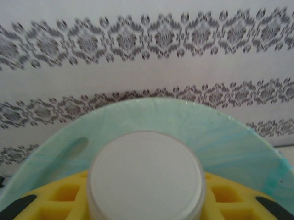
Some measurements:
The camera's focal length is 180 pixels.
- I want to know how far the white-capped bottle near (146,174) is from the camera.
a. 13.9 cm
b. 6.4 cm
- b
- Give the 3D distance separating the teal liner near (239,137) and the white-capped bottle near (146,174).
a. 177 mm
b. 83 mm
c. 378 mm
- a
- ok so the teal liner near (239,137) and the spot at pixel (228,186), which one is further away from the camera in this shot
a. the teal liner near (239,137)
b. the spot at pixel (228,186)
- a
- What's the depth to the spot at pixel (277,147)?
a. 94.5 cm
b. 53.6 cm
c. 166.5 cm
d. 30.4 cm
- b
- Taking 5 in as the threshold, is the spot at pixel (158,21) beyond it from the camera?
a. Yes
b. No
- a
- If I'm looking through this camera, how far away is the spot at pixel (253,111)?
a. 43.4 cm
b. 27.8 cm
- a
